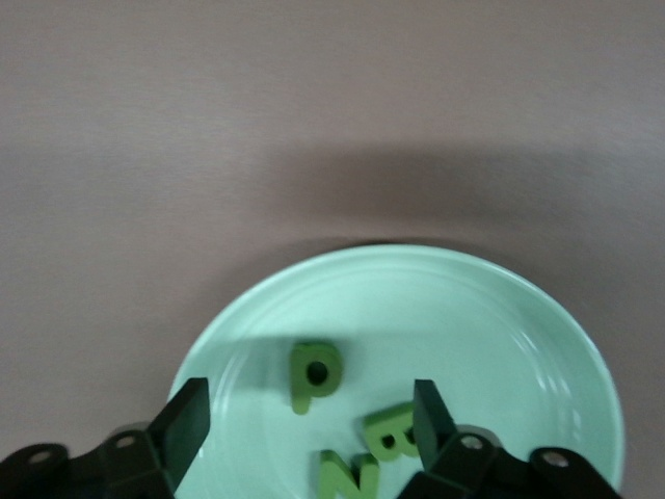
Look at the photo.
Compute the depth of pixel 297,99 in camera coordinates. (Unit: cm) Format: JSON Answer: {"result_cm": 17.1}
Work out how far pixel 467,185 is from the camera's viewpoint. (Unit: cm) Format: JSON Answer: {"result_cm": 17.7}
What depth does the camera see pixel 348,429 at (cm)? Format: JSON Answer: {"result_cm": 20.0}
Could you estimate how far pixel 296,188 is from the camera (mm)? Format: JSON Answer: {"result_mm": 179}
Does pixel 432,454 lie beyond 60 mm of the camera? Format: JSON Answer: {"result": true}
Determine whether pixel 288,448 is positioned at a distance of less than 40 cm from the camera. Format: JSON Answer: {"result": true}
